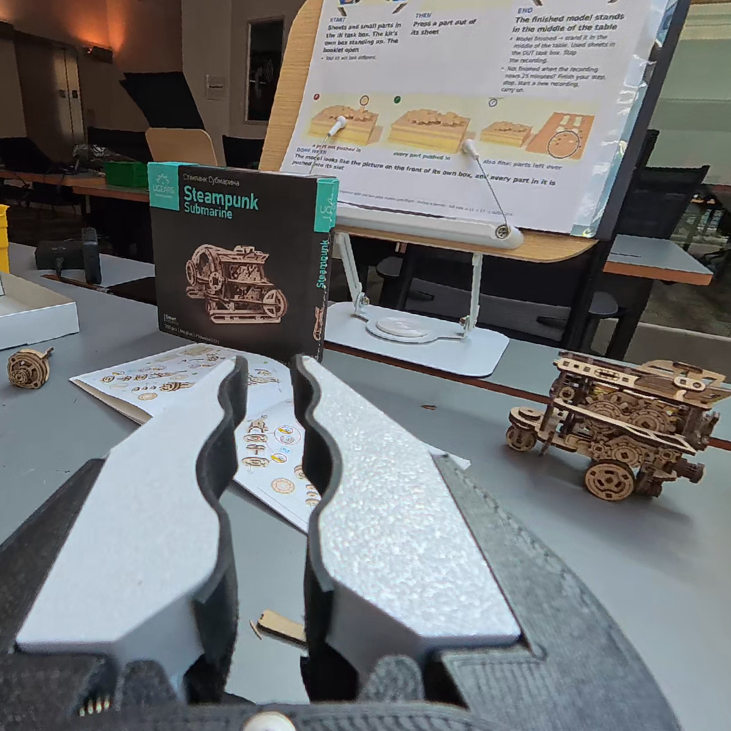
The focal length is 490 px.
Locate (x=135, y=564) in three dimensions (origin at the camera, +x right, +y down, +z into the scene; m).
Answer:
(-0.035, 0.030, 0.066)

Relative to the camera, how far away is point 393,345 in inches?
22.10

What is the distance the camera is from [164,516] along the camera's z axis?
7.5cm

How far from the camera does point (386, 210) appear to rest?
19.23 inches

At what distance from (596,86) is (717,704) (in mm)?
424

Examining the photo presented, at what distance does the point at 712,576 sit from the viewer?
0.975 feet

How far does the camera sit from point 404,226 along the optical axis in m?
0.473

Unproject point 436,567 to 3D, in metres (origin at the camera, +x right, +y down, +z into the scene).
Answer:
(0.009, 0.030, 0.074)

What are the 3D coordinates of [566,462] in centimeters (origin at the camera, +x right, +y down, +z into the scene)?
(13.6, 7.3, 38.7)

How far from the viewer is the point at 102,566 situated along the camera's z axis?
0.065m

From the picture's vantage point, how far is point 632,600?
0.882 ft

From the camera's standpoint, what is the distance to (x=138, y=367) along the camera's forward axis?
0.424 m

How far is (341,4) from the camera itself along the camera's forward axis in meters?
0.515
